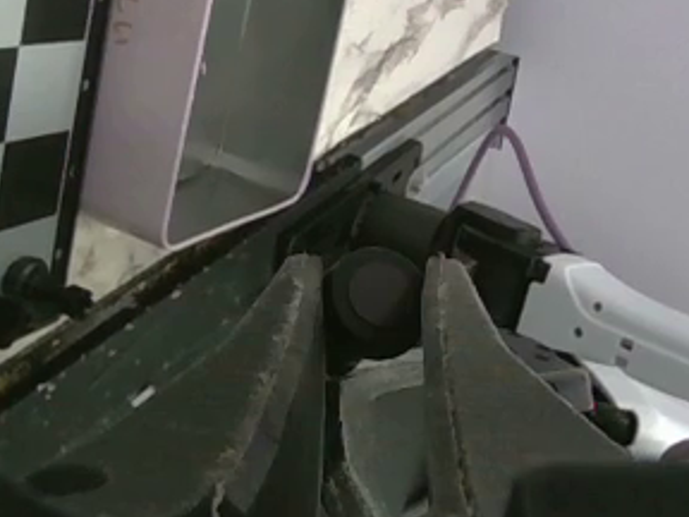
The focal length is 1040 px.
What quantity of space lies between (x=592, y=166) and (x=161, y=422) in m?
0.87

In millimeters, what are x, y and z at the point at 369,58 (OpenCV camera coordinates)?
(16, -122, 623)

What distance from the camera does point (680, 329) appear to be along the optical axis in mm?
558

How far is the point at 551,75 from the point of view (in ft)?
2.94

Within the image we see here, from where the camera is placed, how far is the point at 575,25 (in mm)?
868

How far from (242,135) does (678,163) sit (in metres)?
0.52

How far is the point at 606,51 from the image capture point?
0.87 meters

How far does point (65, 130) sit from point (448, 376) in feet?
0.94

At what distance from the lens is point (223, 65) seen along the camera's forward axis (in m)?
0.46

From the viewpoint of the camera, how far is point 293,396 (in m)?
0.10

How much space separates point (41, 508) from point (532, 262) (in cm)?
56.7

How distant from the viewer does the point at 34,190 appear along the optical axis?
356 mm

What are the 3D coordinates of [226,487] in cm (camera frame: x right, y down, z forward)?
(-0.8, 1.5, 7.1)

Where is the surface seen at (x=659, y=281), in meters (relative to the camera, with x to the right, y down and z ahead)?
(0.288, 0.020, 0.932)

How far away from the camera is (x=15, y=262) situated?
36.1 cm

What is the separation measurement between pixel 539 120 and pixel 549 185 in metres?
0.06

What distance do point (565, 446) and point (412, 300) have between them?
0.06m

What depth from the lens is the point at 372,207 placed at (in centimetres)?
67.2

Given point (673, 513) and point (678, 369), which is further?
point (678, 369)
